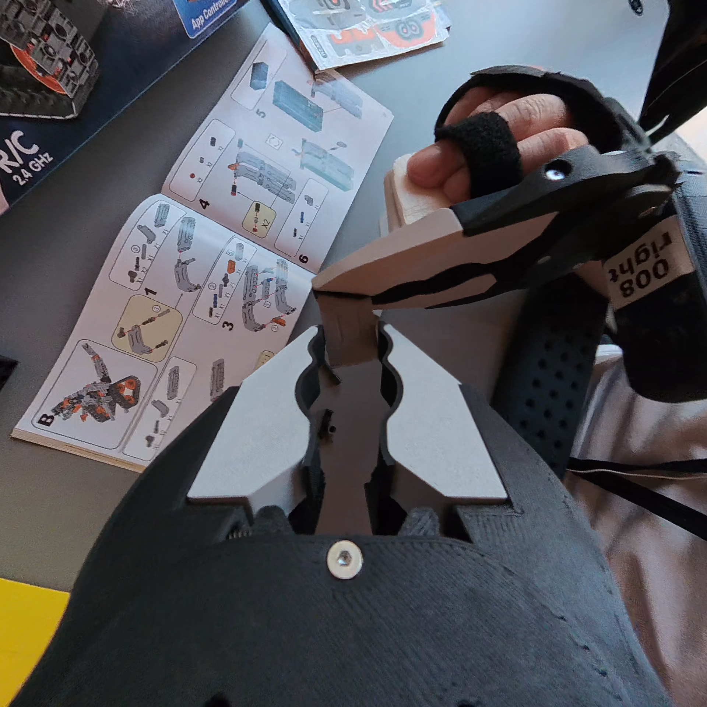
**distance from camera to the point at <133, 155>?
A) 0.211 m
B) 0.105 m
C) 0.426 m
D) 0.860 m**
A

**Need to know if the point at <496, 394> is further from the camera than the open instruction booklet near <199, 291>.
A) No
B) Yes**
B

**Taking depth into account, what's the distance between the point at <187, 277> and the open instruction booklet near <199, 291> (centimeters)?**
1.1 cm

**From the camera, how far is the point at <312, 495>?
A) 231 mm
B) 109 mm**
A

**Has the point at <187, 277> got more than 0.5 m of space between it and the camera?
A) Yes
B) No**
B

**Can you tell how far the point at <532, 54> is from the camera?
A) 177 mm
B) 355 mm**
B

